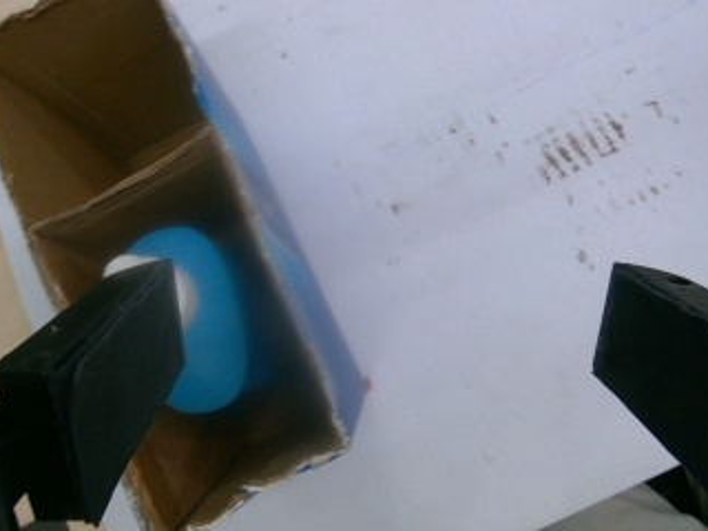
Q1. What is the distance between the bottle @ (204, 321) and point (472, 209), measured point to point? Give it in centimeters. Reply in plain English.
A1. distance from the bottle @ (204, 321) to point (472, 209) is roughly 24.0 cm

Q2. What's the range from the camera to the bottle @ (204, 321)? Give it in centimeters. Reply in plain English.
A2. Relative to the camera, the bottle @ (204, 321) sits at a depth of 19.4 cm.

Q3. In three-dimensional space, how far apart are point (231, 290) and point (271, 122)? Give it in centimeters. Reply in plain English.
A3. The straight-line distance between point (231, 290) and point (271, 122) is 21.6 cm.

Q4. Is point (271, 122) farther from the camera than point (231, 290), or is it the other way around? Reply in plain English.
A4. For point (271, 122) versus point (231, 290), the deeper object is point (271, 122).

Q5. Please report the distance between the lens and point (589, 330). Give it in centimeters. Reply in plain English.
A5. The depth of point (589, 330) is 35.7 cm.

Q6. Can you tell how far point (324, 264) is from the camera? Give it in centimeters. Reply in plain English.
A6. The camera is separated from point (324, 264) by 36.9 cm.

Q7. Report the point-to-point distance between point (509, 167) and point (589, 330). Give it in centimeters. Reply in plain English.
A7. The actual distance between point (509, 167) and point (589, 330) is close to 13.5 cm.

Q8. How far does the camera sit from point (472, 209)? Give it in centimeters. Reply in plain English.
A8. The distance from the camera to point (472, 209) is 36.8 cm.

